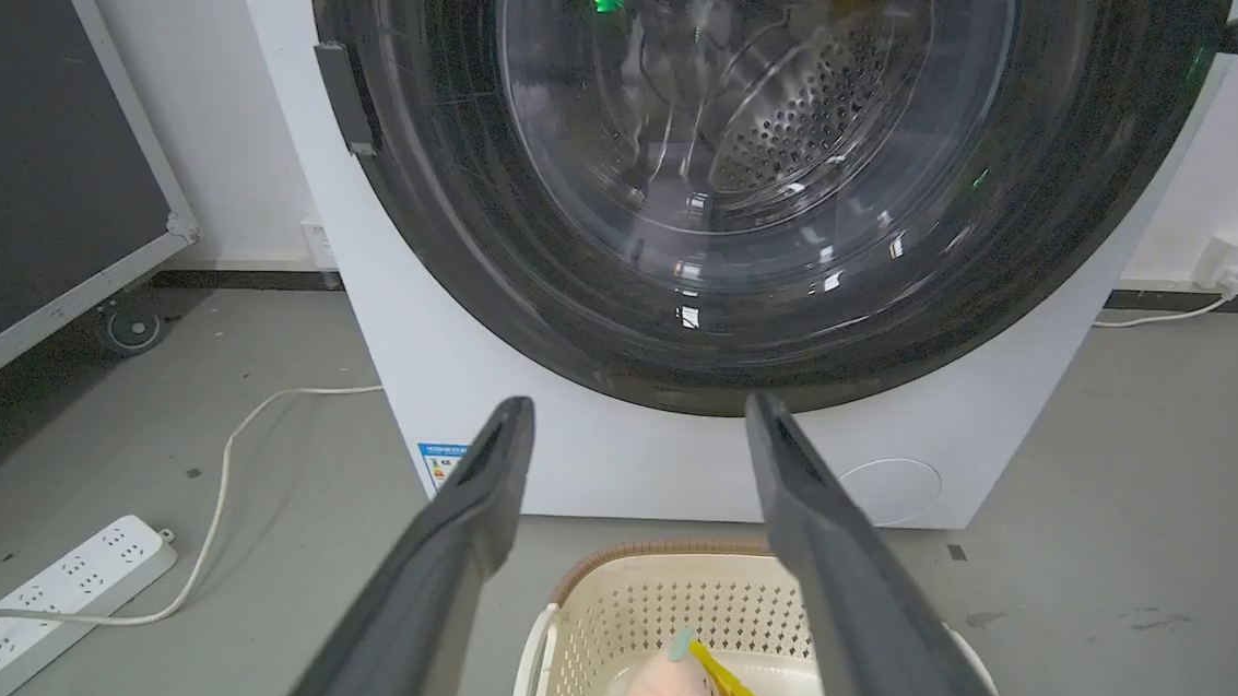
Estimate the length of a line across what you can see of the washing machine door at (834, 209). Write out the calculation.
True size: about 46.7 cm
Endpoints: (385, 209), (1130, 209)
Size in the image = 1130 - 385 = 745 px
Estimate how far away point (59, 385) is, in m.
0.872
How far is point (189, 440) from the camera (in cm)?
75.7
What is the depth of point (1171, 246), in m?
0.915
